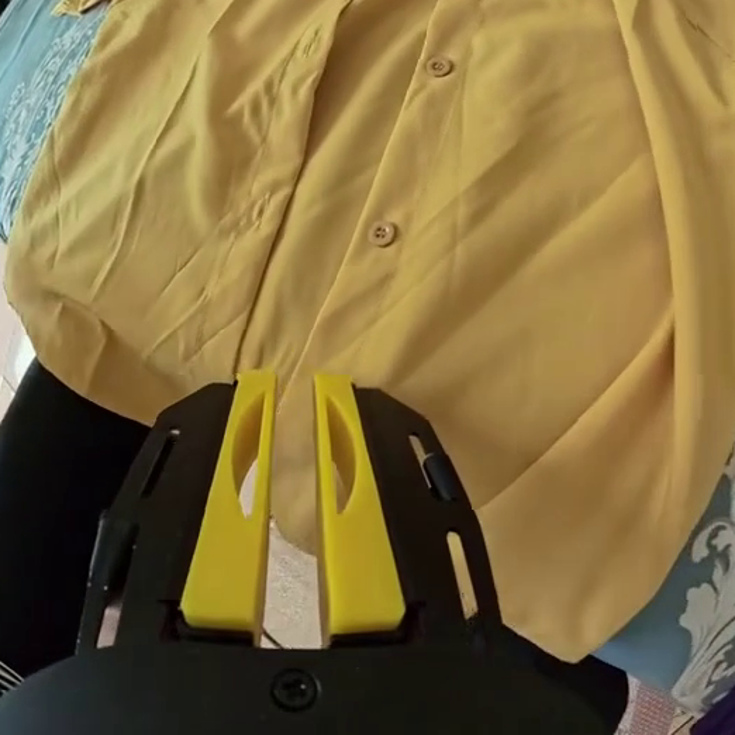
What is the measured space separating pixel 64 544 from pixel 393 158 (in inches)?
14.12

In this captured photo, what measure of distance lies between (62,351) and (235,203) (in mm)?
184

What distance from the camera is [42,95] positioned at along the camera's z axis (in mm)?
315

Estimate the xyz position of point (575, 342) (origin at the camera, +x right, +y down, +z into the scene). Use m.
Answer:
(0.103, -0.013, 0.184)

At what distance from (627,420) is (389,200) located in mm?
167

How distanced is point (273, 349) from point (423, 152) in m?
0.14

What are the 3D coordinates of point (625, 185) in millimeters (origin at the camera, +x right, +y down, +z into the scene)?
(141, -96, 178)

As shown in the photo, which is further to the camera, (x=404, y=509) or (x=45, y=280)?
(x=45, y=280)

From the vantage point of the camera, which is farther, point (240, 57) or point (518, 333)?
point (240, 57)

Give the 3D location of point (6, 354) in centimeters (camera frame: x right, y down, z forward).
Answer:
(-141.0, -7.4, 113.5)

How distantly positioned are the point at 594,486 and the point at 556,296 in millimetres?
94

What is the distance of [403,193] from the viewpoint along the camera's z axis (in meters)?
0.21

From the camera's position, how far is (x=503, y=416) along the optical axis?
0.624ft

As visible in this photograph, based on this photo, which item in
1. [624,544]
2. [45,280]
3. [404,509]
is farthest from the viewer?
[45,280]

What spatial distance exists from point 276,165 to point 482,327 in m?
0.16

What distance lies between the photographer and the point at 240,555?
0.207 ft

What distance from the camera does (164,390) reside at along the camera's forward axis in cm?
25.0

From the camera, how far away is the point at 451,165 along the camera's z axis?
20.2cm

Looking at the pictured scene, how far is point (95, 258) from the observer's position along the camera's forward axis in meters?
0.25

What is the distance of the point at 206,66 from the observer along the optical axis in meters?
0.24

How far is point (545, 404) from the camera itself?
0.609ft

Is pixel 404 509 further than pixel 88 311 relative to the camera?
No

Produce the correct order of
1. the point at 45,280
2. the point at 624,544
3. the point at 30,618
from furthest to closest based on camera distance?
1. the point at 45,280
2. the point at 30,618
3. the point at 624,544
